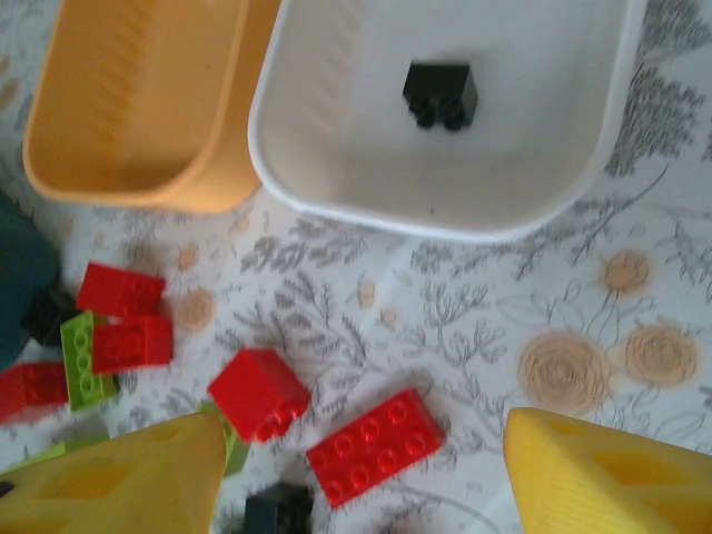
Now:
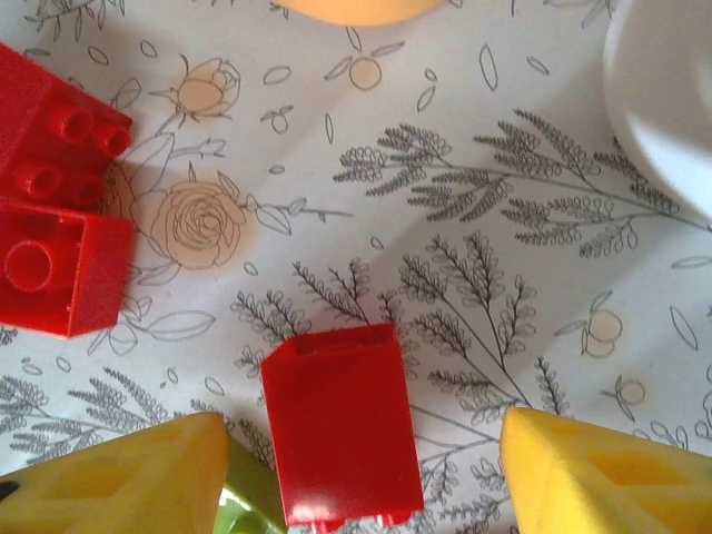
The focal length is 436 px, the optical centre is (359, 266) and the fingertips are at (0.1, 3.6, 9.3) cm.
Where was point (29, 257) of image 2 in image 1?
[131, 340]
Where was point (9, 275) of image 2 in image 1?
[124, 348]
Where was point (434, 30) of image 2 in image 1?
[262, 197]
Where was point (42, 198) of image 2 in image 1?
[131, 316]
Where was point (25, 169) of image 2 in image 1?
[123, 307]
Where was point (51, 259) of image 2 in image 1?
[138, 339]
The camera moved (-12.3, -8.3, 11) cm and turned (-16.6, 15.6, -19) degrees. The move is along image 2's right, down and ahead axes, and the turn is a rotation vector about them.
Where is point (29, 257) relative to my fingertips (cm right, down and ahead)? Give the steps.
In image 1: (131, 340)
Lens distortion: small
With the camera's turn undone = (131, 340) rotated by (16.6, -15.6, 19) degrees = (-49, 96)
Shift in y = 96 - 257 = -161 px
Pixels from centre = 96 - 266 = -170 px
Depth = (focal length × move down - pixels from centre × move ahead) / shift = (436 × (-8.3) - (-170) × 11) / (-161) = (-3618.8 - (-1870)) / (-161) = -1748.8 / (-161) = 10.9 cm
Right of the camera ≈ -8.4 cm
Down from the camera ≈ -0.2 cm
From the fingertips = (right, down, depth) - fingertips = (-8.4, -0.2, 10.9) - (0.1, 3.6, 9.3) = (-8.5, -3.8, 1.6) cm
Between the fingers? no
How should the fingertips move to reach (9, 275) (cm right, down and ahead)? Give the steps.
In image 1: (124, 348)
Lens distortion: small
With the camera's turn undone = (124, 348) rotated by (16.6, -15.6, 19) degrees = (-61, 102)
Shift in y = 102 - 275 = -173 px
Pixels from centre = 102 - 266 = -164 px
Depth = (focal length × move down - pixels from centre × move ahead) / shift = (436 × (-8.3) - (-164) × 11) / (-173) = (-3618.8 - (-1804)) / (-173) = -1814.8 / (-173) = 10.5 cm
Right of the camera ≈ -8.6 cm
Down from the camera ≈ 0.2 cm
From the fingertips = (right, down, depth) - fingertips = (-8.6, 0.2, 10.5) - (0.1, 3.6, 9.3) = (-8.7, -3.4, 1.2) cm
Between the fingers? no
